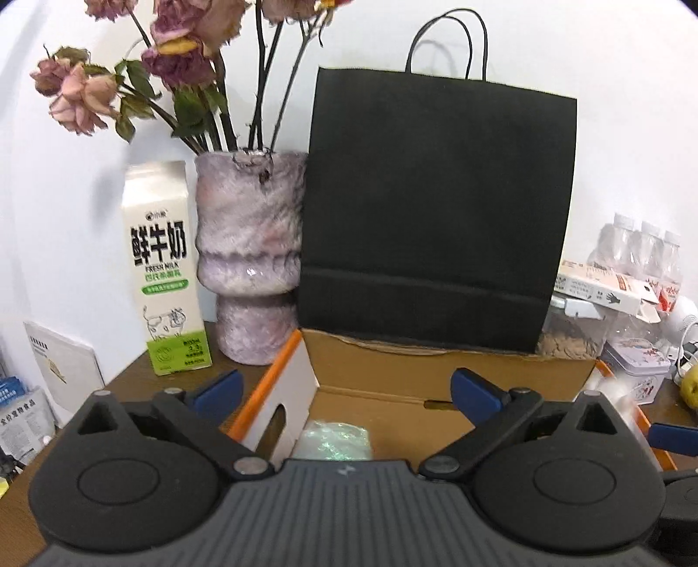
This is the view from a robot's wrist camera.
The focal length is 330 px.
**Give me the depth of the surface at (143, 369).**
The surface at (143, 369) lies at roughly 33.2 centimetres from the camera.

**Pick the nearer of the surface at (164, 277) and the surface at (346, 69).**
Between the surface at (164, 277) and the surface at (346, 69), the lens is nearest to the surface at (346, 69).

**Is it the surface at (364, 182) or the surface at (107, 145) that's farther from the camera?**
Given the surface at (364, 182) and the surface at (107, 145), the farther one from the lens is the surface at (107, 145).

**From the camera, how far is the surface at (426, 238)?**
Relative to the camera, the surface at (426, 238) sits at a depth of 28.9 centimetres.

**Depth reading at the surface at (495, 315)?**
The range from the camera to the surface at (495, 315) is 29.6 centimetres.

